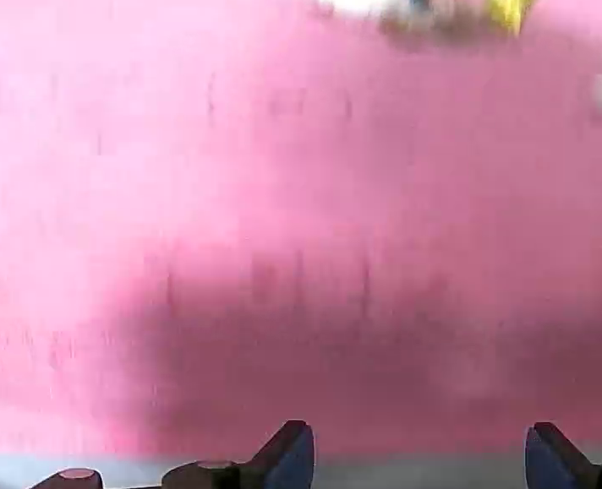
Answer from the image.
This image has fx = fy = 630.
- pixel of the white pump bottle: Not in view.
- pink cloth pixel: x=342, y=190
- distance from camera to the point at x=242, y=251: 19.2 cm.
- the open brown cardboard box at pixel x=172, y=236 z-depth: Not in frame.
